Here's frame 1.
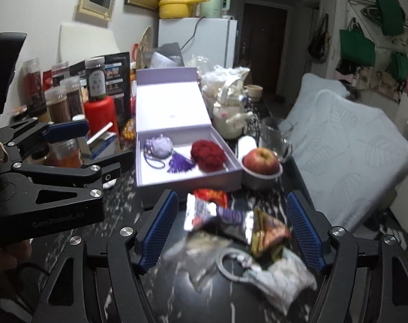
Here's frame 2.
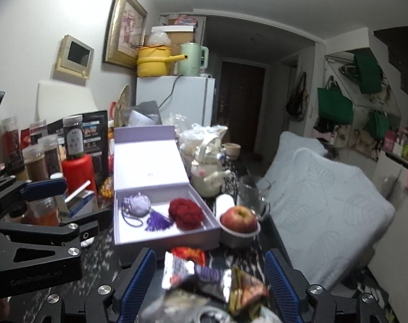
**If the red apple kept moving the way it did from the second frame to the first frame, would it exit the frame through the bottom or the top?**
The top

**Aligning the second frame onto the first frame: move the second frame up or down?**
Up

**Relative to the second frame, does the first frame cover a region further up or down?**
Down

